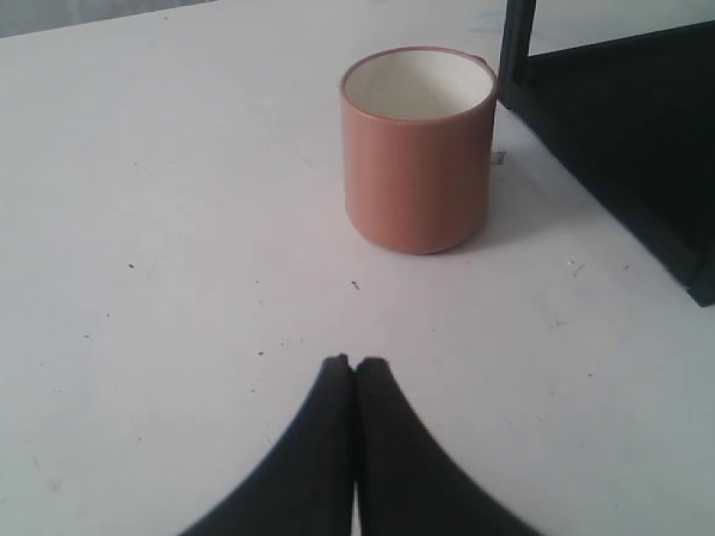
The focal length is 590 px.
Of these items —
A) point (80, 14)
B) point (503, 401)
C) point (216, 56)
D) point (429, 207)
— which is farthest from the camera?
point (80, 14)

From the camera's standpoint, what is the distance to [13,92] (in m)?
0.51

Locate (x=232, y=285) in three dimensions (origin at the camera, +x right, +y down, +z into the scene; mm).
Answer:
(-68, 10, 318)

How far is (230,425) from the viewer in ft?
0.84

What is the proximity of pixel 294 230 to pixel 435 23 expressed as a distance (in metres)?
0.34

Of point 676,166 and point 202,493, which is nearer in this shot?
point 202,493

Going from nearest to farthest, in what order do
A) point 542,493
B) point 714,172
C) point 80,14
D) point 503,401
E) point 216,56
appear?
1. point 542,493
2. point 503,401
3. point 714,172
4. point 216,56
5. point 80,14

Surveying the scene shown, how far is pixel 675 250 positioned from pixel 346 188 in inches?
6.86

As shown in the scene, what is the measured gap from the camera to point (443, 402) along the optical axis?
0.855 feet

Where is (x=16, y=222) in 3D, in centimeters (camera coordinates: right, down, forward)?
(-21.4, -2.9, 36.7)

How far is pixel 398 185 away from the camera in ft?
0.98

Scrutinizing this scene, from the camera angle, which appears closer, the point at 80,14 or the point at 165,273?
the point at 165,273

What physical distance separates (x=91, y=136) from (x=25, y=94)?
0.12 meters

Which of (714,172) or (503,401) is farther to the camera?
(714,172)

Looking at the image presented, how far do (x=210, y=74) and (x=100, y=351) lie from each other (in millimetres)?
312

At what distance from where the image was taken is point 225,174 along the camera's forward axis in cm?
39.6

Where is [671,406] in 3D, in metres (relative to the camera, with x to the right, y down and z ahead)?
(0.133, 0.058, 0.256)

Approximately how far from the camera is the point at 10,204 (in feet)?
1.25

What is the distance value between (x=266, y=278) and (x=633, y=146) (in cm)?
24.8

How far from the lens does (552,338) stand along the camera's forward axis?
0.28m

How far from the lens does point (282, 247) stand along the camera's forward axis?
0.34 metres

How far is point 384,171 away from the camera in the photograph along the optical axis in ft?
0.96

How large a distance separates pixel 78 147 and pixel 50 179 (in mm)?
43
